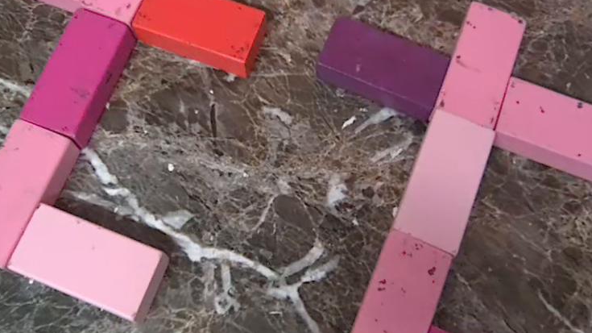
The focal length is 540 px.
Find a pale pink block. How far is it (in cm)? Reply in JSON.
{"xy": [32, 164], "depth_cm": 24.7}
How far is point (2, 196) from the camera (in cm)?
24.2
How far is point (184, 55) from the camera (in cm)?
27.9
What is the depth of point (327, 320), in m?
0.242
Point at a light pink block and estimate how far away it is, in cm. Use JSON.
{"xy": [558, 131], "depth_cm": 25.4}
